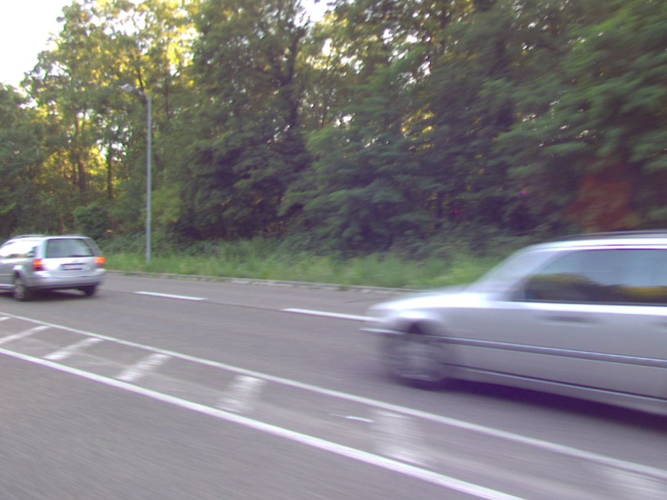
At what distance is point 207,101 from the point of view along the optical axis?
3678 cm

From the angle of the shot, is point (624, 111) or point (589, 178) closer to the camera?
point (624, 111)

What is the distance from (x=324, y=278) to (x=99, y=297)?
590 centimetres

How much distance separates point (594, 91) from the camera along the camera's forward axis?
1825cm

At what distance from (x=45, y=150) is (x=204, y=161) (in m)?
32.7

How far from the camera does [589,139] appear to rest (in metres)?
16.0

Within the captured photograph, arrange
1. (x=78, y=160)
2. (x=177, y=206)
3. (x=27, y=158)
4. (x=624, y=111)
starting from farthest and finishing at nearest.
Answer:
(x=78, y=160) → (x=27, y=158) → (x=177, y=206) → (x=624, y=111)

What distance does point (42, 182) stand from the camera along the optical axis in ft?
196

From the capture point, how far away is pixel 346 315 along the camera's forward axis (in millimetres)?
10979

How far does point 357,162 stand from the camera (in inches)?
983

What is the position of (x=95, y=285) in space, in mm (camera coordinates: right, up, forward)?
(-5042, -726, 13827)

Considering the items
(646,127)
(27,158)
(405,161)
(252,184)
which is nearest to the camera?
(646,127)

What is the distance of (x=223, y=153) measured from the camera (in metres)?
28.8

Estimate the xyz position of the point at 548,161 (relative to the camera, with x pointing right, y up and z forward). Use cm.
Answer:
(620, 246, 1770)

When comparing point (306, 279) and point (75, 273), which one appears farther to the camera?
point (306, 279)

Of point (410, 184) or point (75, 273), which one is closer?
point (75, 273)

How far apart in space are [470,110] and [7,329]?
1721 cm

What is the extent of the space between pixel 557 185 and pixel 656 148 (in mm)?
4306

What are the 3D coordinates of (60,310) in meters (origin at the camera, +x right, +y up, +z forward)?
(-5.45, -1.17, 13.08)

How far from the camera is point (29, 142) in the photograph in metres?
53.2

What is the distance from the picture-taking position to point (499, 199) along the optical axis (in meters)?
21.3

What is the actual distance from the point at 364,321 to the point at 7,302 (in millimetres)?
9103

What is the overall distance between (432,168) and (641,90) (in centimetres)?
946
